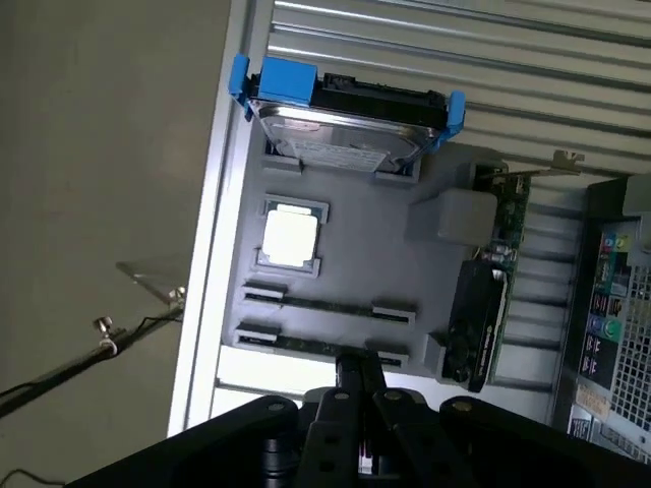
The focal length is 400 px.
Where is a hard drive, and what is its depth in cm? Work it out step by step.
Location: (342, 122)
Edges: (239, 101), (446, 139)
Size in the image = √((446 - 239)² + (139 - 101)²) = 210 px
Real size ≈ 11.2 cm
Depth = focal length × real size / size in the image = 400 × 11.2 / 210 = 21.3 cm
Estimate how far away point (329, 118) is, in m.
0.200
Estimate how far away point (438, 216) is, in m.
0.216
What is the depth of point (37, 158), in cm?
119.9
